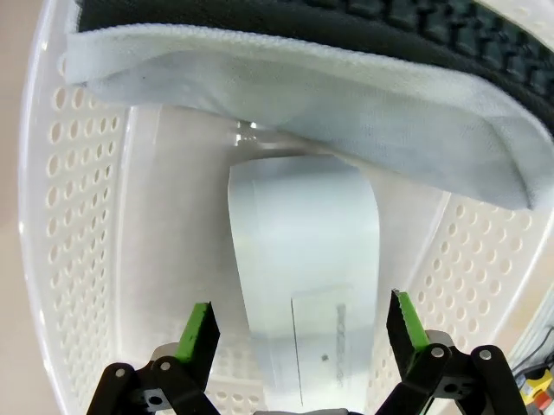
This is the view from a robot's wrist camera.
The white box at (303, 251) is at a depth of 4.5in.
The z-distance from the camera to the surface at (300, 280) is 4.6in.
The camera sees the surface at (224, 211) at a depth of 6.6in.
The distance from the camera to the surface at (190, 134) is 6.2in.
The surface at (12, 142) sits 5.2in from the camera.
